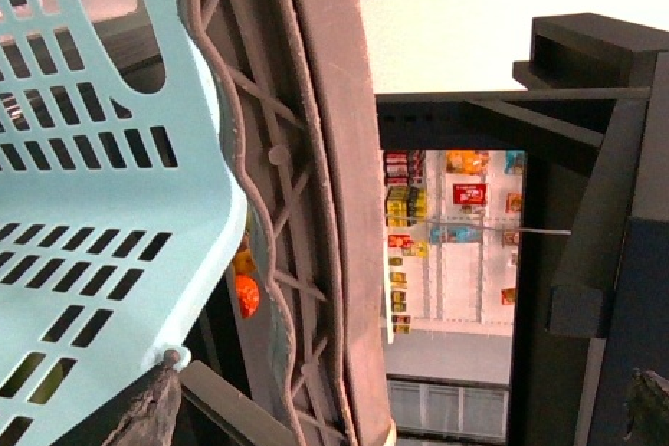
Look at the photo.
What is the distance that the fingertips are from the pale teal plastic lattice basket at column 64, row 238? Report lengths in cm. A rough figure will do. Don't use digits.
Twenty-six centimetres.
